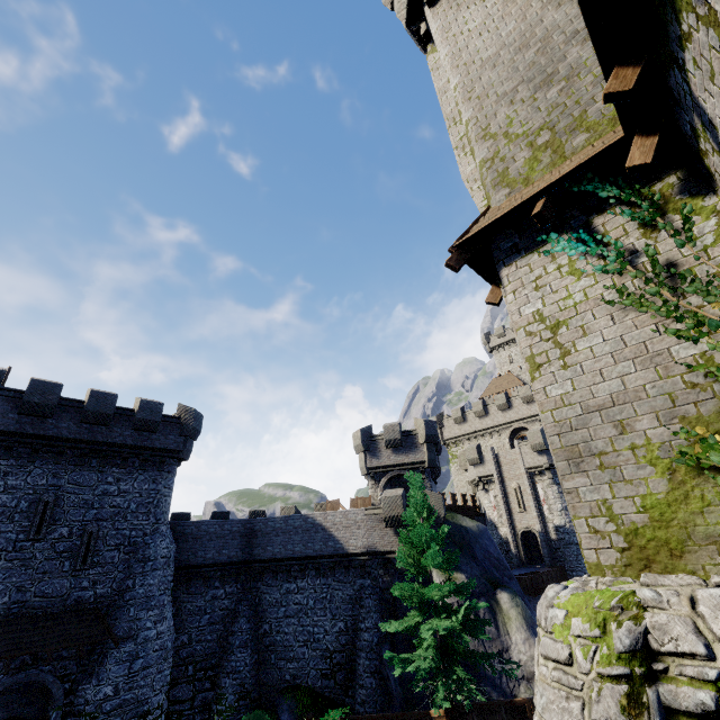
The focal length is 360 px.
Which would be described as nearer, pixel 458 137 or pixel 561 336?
pixel 561 336

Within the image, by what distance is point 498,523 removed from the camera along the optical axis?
36.0 metres

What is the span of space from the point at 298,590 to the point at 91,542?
476 inches

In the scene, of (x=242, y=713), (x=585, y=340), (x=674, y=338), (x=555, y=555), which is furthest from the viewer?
(x=555, y=555)

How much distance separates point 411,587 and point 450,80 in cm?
1896

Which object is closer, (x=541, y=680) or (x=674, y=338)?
(x=541, y=680)

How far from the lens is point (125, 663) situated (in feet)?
55.9

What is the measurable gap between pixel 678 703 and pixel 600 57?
6895mm

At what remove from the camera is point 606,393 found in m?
5.00

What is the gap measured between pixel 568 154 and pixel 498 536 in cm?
3744

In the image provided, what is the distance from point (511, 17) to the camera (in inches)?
336

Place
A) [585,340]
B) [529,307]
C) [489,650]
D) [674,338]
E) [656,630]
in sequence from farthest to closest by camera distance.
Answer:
[489,650]
[529,307]
[585,340]
[674,338]
[656,630]

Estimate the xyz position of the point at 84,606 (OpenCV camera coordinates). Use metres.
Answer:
(-13.31, 11.95, 17.42)

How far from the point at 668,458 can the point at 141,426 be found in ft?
78.5

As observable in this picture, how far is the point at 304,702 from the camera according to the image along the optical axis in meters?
19.5

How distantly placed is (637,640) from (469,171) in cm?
987

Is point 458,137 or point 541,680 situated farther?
point 458,137

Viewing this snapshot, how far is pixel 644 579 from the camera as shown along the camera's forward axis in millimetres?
4098

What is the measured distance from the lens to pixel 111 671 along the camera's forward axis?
16625mm

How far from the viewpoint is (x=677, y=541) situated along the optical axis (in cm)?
410

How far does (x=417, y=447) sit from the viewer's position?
28.5 metres

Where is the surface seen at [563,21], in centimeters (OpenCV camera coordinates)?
(416, -693, 738)

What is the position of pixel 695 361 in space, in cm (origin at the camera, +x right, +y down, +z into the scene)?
(412, 2, 442)
